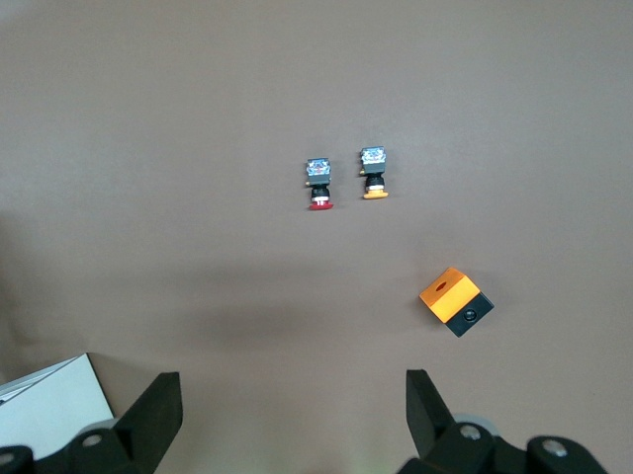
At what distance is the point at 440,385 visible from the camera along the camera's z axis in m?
0.65

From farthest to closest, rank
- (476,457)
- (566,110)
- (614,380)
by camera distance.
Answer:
(614,380)
(566,110)
(476,457)

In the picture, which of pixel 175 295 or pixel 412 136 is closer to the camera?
pixel 412 136

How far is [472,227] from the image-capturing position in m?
0.62

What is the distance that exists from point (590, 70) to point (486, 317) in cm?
41.8

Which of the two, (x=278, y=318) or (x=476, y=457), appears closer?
(x=476, y=457)

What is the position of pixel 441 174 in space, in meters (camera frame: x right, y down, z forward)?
(0.196, -0.103, 0.612)

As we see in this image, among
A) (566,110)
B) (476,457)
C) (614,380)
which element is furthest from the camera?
(614,380)

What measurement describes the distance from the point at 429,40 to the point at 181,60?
394 mm

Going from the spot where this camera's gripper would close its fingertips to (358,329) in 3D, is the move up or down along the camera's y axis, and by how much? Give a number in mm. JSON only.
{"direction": "down", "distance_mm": 94}

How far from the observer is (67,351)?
673 millimetres

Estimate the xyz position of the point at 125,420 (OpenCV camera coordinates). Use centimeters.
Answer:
(-6.0, 5.6, 11.7)

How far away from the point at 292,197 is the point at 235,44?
257 mm

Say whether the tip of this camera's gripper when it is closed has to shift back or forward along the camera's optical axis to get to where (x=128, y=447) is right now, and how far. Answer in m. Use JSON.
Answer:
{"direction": "back", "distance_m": 0.050}

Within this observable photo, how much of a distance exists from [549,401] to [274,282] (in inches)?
20.04

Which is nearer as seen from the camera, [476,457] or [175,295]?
[476,457]

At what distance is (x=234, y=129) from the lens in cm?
62.0

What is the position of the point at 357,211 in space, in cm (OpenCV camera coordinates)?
(6.3, -4.4, 62.5)

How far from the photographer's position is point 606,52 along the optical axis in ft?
1.90

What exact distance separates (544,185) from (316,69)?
1.332 feet

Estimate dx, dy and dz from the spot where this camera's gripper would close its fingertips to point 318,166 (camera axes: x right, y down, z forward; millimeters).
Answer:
(11, -171, 429)

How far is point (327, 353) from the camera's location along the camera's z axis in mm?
654

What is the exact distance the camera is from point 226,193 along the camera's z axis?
631mm

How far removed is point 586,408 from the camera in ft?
2.11

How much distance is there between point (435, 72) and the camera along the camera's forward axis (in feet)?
1.95

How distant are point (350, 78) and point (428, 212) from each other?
0.25 m

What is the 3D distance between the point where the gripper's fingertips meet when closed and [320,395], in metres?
0.54
